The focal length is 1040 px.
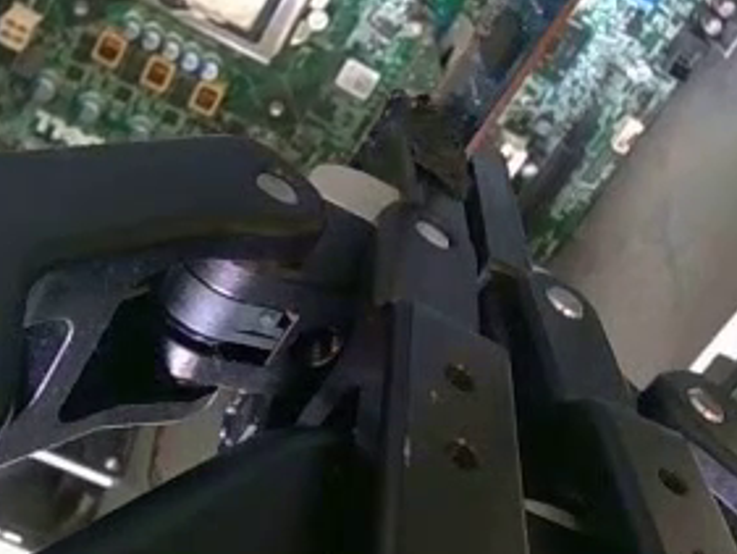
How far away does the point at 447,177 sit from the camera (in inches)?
5.65

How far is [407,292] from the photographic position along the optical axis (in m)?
0.111

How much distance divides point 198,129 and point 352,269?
271mm

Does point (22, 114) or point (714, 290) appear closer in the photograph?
point (714, 290)

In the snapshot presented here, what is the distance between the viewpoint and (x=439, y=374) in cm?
9.2

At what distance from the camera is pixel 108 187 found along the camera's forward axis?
0.095 metres

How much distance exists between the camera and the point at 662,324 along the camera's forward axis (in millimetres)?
313

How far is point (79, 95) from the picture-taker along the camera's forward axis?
1.219 ft

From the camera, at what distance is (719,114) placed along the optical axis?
0.331 meters

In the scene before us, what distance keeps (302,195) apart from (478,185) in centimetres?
3.8

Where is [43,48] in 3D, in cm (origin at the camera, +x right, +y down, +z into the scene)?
(-11.4, -8.0, 36.2)

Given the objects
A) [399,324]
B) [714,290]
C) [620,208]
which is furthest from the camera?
[620,208]

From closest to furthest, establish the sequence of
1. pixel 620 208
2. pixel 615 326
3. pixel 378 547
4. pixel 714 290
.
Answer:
pixel 378 547 → pixel 714 290 → pixel 615 326 → pixel 620 208

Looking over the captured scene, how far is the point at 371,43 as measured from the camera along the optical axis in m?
0.359

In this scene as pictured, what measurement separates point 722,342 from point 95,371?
0.176m

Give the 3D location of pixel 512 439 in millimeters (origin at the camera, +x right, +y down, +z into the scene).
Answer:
(12, 14, 89)

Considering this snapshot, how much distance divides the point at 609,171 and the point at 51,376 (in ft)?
1.034

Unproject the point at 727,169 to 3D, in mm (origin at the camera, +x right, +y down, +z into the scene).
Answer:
(111, -33, 315)

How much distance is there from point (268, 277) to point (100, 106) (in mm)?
284

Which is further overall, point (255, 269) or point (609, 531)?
point (255, 269)

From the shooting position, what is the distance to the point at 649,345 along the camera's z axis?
1.036 ft

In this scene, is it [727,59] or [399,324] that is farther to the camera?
[727,59]

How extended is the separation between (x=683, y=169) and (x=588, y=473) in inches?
10.52
